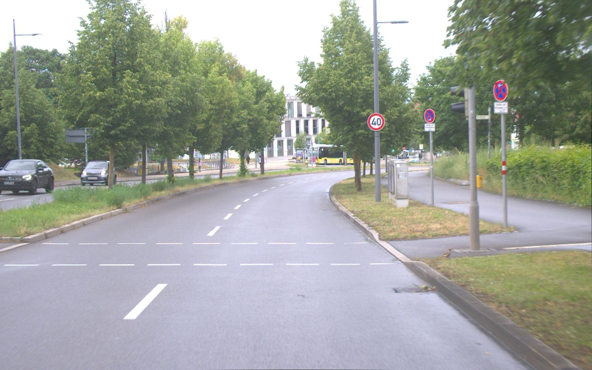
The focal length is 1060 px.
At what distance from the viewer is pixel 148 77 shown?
37.2m

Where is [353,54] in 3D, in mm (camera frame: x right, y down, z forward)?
(2471, -5254, 43974)

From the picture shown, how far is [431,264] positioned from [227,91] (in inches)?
1511

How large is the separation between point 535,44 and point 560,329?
8.08 ft

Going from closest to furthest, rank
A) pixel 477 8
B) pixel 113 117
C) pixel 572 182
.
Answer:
pixel 477 8, pixel 572 182, pixel 113 117

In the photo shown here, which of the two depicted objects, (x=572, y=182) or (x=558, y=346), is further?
(x=572, y=182)

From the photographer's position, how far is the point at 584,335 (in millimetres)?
8665

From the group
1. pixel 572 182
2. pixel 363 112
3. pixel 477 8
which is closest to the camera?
pixel 477 8

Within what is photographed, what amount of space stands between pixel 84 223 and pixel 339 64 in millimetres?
23214

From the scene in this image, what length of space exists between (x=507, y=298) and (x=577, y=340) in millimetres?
2826

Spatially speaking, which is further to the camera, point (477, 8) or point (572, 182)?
point (572, 182)

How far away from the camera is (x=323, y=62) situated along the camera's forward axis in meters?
46.6

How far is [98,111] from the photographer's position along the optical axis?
1506 inches

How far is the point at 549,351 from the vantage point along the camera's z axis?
8005 millimetres

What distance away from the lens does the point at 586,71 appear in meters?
8.47

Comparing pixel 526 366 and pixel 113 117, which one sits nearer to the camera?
pixel 526 366

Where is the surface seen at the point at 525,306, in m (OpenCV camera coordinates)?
(2.32, 1.25, 10.58)

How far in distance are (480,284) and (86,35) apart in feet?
94.2

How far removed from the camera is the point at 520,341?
8.55 meters

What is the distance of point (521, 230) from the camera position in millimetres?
20691

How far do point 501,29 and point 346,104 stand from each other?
3352 centimetres

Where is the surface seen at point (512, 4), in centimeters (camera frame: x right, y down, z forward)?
(183, -146, 881)

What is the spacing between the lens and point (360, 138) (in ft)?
145
